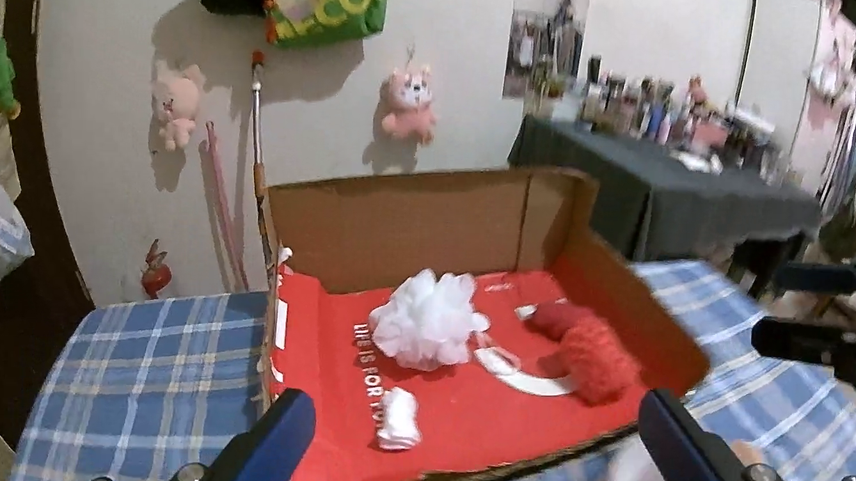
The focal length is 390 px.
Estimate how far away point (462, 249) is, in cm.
45.7
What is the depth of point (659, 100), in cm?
128.6
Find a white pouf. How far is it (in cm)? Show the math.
Pixel: (424, 322)
Endpoints: (372, 341), (473, 306)
Size in pixels = sqrt((473 - 372)**2 + (341 - 306)**2) = 107 px
True size ~ 9.3 cm
Depth = focal length * true size / size in pixels = 390 * 9.3 / 107 = 33.9 cm
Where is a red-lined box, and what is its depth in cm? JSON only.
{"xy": [410, 225], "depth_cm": 41.6}
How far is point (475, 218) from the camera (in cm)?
43.9
